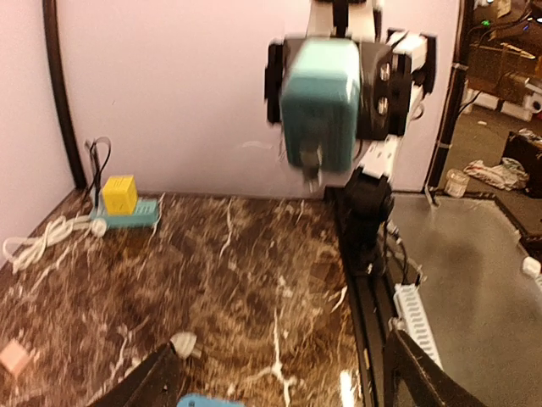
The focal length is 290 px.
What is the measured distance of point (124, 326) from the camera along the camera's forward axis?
381 mm

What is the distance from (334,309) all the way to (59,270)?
513 mm

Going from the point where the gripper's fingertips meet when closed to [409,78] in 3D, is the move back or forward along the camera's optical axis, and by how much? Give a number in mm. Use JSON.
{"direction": "forward", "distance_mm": 74}

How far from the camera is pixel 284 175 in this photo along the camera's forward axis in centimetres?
74.0

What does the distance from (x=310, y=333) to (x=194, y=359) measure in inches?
6.60

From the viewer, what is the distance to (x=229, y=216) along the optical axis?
2.066 feet

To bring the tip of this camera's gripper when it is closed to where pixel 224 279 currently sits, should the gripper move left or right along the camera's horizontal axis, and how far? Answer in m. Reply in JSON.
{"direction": "left", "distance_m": 0.069}

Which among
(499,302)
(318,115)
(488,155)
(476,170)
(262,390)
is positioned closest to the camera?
(318,115)

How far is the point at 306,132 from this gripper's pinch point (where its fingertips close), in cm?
8.0

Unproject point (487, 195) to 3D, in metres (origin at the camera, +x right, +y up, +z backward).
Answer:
(0.702, 0.029, -0.727)

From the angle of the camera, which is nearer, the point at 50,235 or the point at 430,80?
the point at 430,80

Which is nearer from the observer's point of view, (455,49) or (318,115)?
(318,115)

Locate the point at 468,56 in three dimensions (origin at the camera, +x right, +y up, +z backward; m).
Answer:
(0.479, 0.347, -0.501)

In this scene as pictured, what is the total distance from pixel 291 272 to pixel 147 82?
1.800ft

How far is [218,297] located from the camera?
44.5 cm

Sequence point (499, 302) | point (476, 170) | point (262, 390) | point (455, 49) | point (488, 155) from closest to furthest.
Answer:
point (262, 390)
point (499, 302)
point (455, 49)
point (476, 170)
point (488, 155)

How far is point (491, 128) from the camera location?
437.7 cm

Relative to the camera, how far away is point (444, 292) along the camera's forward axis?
43.5cm

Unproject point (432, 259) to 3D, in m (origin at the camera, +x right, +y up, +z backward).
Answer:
(0.336, -0.110, -0.507)

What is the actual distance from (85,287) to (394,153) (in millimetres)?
587

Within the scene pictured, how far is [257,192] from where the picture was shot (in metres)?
0.774

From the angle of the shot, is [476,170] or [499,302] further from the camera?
[476,170]

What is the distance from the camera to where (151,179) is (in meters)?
0.778

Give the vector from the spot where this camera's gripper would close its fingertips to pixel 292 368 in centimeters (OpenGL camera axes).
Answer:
(3.5, -16.2, -24.9)

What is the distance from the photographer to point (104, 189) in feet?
1.779

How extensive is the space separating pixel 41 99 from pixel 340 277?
2.712 ft

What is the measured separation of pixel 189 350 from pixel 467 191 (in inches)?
34.02
